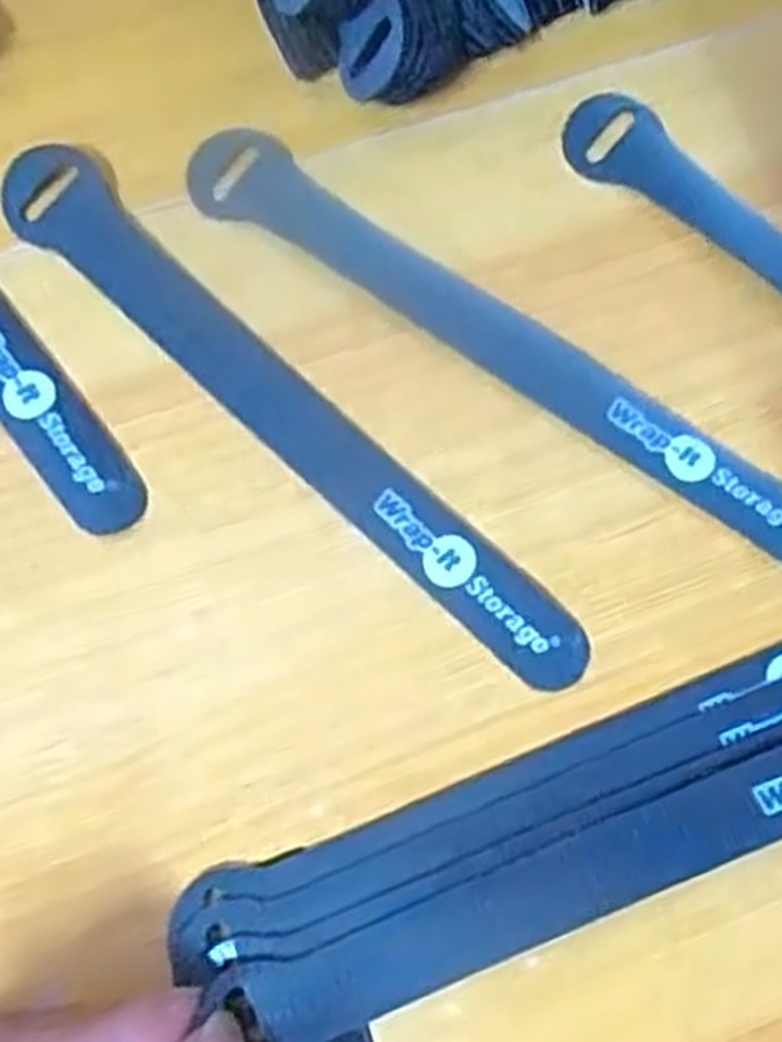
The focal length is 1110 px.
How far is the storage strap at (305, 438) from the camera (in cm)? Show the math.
Endpoints: (14, 158), (567, 685)
Actual size: about 19.7 cm
Size in pixels = sqrt((567 - 14)^2 + (685 - 158)^2) = 764 px
Distance from the camera = focal length * actual size / size in pixels = 1110 * 19.7 / 764 = 28.6 cm
